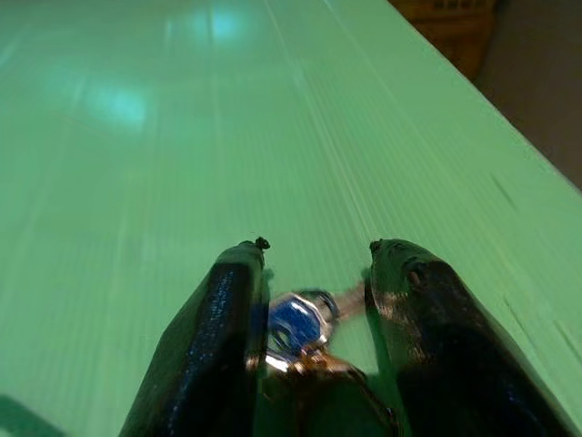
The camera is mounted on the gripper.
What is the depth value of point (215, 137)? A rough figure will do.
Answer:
16 cm
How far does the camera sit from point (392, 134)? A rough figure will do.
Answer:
15 cm
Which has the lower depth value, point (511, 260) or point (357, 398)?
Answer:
point (357, 398)
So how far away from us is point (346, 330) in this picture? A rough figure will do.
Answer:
10 cm
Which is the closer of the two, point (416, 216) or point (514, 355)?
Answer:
point (514, 355)
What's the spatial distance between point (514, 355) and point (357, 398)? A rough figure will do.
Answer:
4 cm
